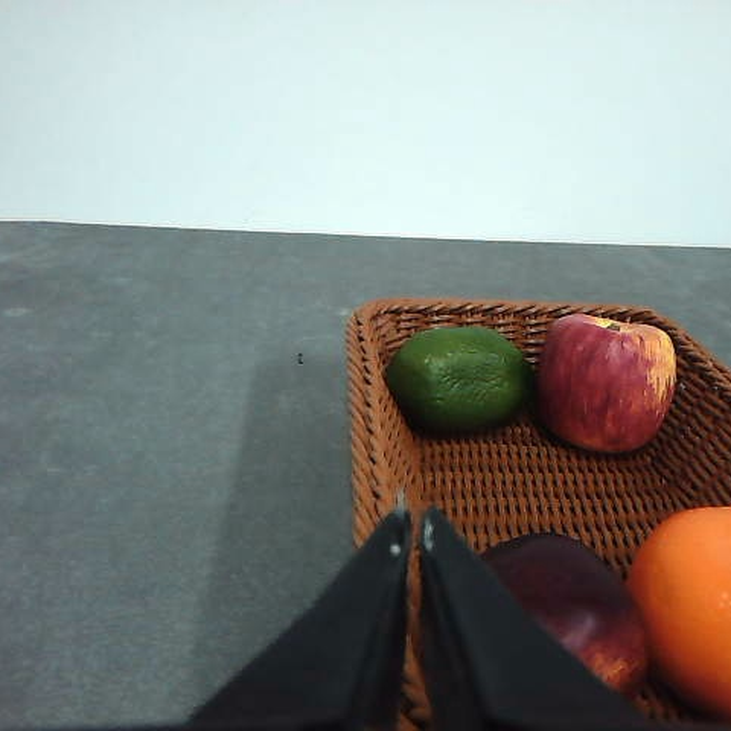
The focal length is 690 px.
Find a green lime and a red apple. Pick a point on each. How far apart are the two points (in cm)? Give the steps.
Green lime: at (456, 379), depth ≈ 35.4 cm
Red apple: at (605, 369), depth ≈ 34.1 cm
Difference in the image plane ≈ 7.3 cm
Depth difference = 35.4 - 34.1 = 1.3 cm
Total distance = √(difference in the image plane² + depth difference²) = √(7.3² + 1.3²) = 7.4 cm
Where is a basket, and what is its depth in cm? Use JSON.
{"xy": [507, 483], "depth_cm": 34.7}
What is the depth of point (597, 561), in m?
0.225
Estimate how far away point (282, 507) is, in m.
0.336
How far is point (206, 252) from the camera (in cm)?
65.2
